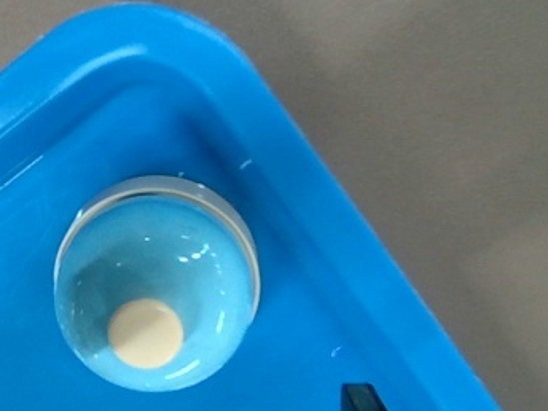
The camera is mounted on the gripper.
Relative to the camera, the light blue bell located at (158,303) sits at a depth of 16.0 centimeters.
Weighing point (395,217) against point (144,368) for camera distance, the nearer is point (144,368).
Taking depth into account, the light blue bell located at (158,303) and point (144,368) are 1.8 centimeters apart.
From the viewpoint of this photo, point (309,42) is 18.5 centimeters away.
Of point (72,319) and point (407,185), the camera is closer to point (72,319).
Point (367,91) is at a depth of 19.2 centimeters.
